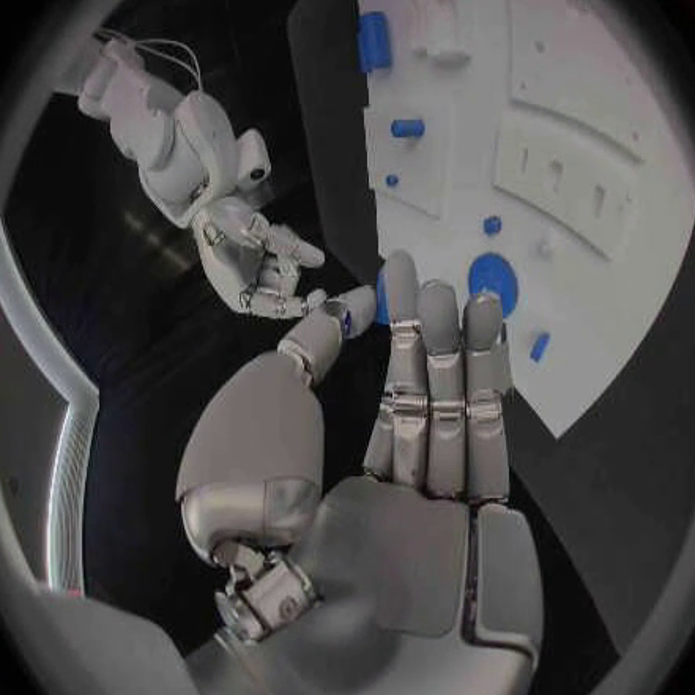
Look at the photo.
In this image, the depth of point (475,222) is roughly 190 millimeters.
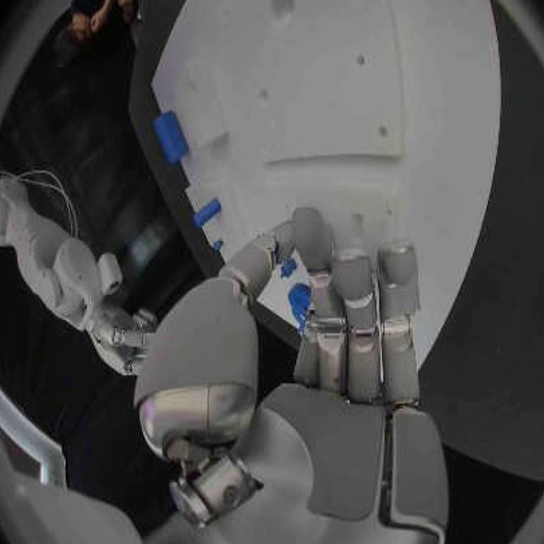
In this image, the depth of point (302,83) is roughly 84 millimeters.
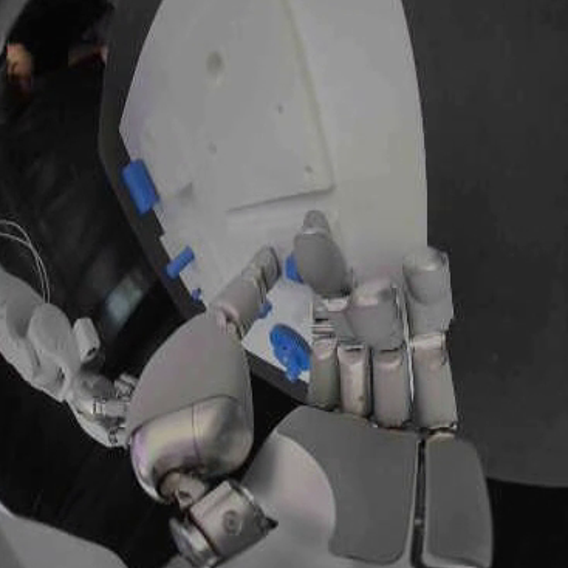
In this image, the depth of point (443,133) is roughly 66 millimeters.
